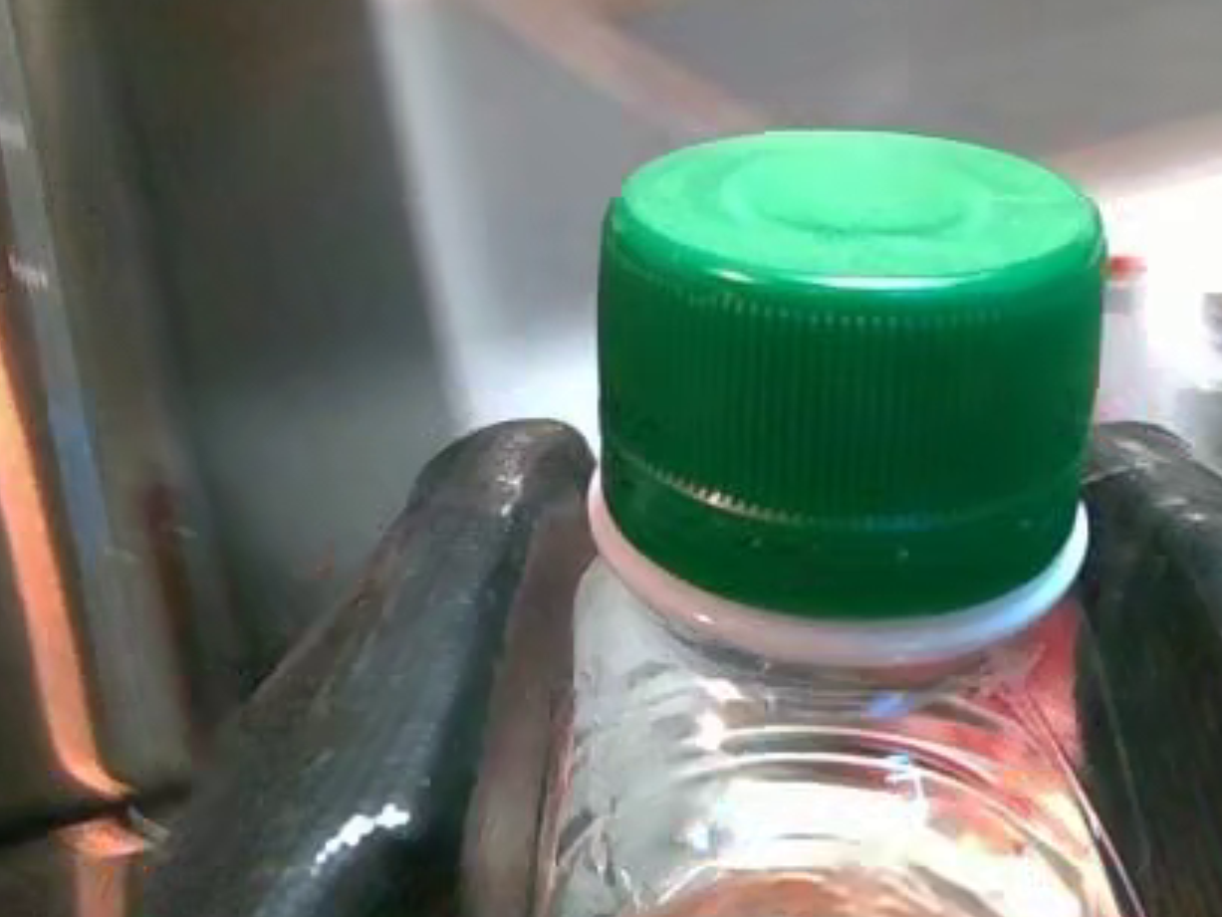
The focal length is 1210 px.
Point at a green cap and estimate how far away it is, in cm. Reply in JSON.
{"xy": [853, 318], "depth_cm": 6.2}
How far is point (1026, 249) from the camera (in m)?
0.067
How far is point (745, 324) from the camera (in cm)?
6.3
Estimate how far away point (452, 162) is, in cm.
90.6
